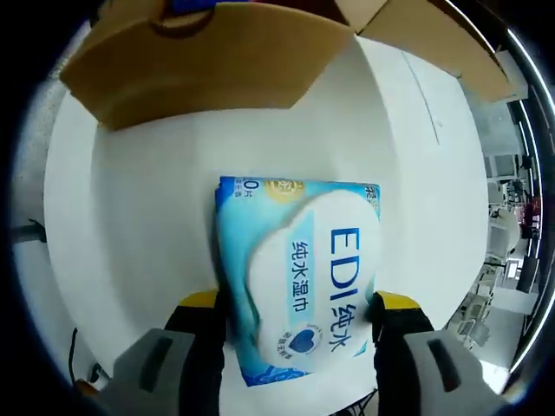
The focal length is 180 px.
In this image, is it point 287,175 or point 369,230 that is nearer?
point 369,230

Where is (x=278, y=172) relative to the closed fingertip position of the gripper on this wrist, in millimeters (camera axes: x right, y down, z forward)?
(-22, -84, 4)

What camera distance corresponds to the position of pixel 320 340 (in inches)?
3.09

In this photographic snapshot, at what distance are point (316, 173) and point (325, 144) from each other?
0.03 meters

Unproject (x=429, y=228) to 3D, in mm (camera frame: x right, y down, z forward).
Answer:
(197, 24, 209)

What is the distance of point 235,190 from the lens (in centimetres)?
7.6

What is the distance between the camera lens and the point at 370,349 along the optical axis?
174mm

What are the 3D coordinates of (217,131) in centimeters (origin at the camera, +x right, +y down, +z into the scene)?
(-5.5, -5.8, 11.5)

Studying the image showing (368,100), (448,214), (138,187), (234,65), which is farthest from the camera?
(448,214)

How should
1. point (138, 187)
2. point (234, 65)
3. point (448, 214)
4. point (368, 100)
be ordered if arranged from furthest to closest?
point (448, 214) → point (368, 100) → point (138, 187) → point (234, 65)

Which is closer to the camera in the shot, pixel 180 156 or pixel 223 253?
pixel 223 253

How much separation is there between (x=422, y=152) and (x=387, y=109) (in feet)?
0.28

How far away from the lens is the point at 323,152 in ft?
0.47

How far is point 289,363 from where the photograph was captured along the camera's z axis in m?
0.07

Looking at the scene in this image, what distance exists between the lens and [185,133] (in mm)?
107

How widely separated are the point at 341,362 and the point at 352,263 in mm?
73

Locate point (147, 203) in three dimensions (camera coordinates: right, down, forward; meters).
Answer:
(-0.102, -0.006, 0.099)

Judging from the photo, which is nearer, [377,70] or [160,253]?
[160,253]

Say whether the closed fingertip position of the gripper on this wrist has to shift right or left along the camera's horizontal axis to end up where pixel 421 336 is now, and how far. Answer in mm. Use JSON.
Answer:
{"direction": "right", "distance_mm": 44}

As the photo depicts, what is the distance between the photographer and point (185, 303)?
0.258 ft

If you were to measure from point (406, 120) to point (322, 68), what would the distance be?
0.611 feet

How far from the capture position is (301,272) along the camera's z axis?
0.07 metres

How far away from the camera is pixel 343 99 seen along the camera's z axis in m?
0.15

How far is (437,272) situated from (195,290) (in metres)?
0.35

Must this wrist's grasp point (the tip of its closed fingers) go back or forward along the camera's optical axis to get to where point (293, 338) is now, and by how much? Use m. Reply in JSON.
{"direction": "back", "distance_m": 0.054}

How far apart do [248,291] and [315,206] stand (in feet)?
0.16

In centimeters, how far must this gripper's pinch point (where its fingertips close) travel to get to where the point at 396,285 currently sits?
13.3
